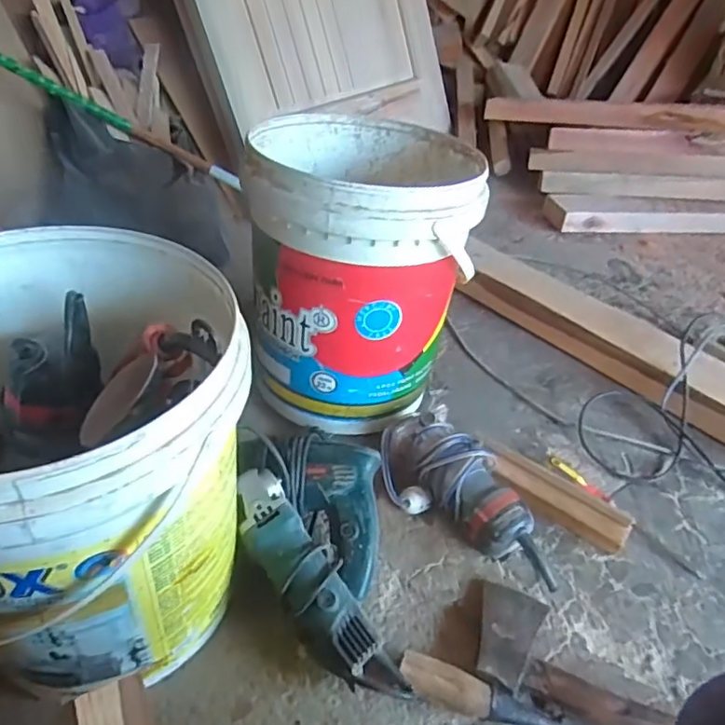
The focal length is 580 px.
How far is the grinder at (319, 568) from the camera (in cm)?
62.6
